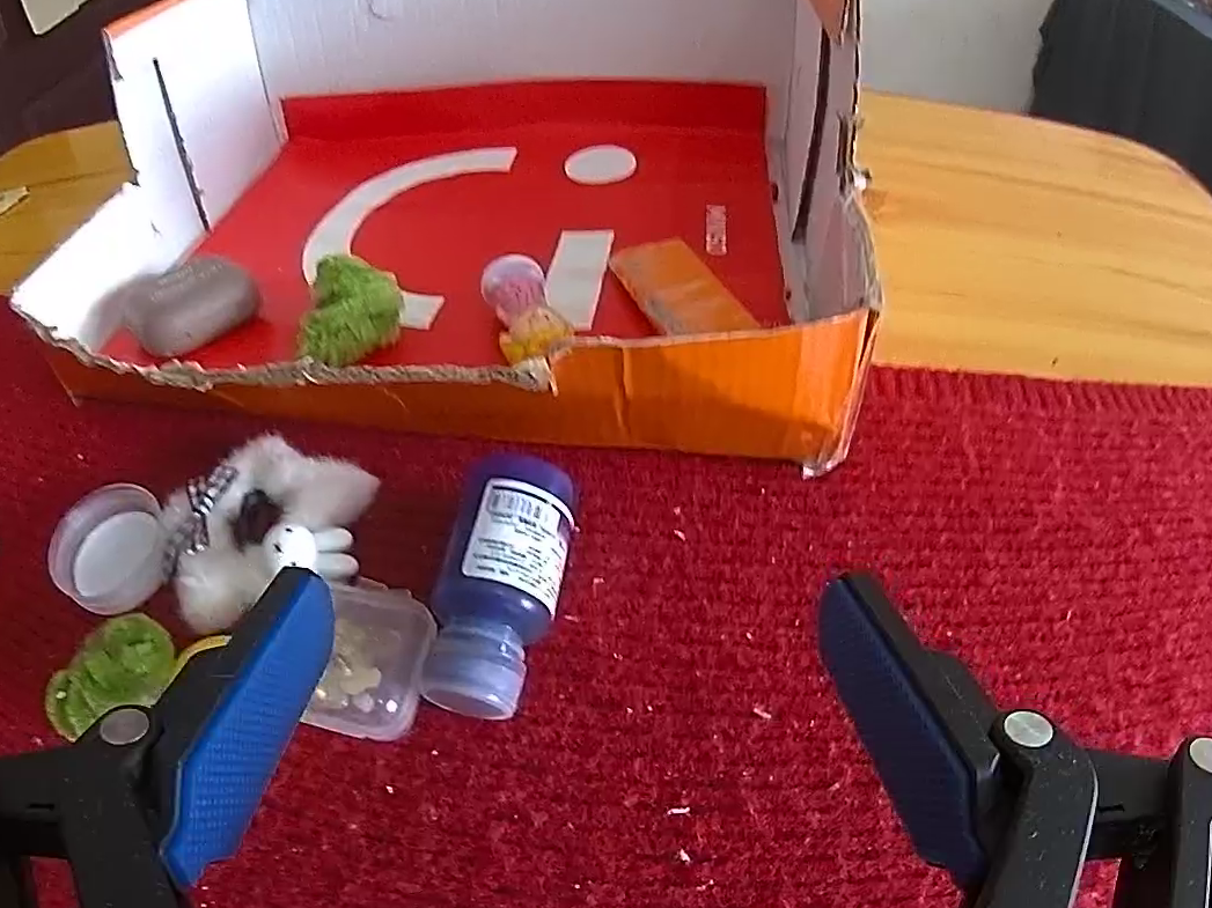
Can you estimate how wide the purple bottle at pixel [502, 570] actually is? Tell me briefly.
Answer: 2.7 centimeters or so.
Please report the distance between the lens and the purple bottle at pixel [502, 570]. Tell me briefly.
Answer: The purple bottle at pixel [502, 570] sits about 15.1 centimeters away.
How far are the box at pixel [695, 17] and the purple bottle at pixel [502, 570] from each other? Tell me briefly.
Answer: Roughly 27.1 centimeters in a straight line.
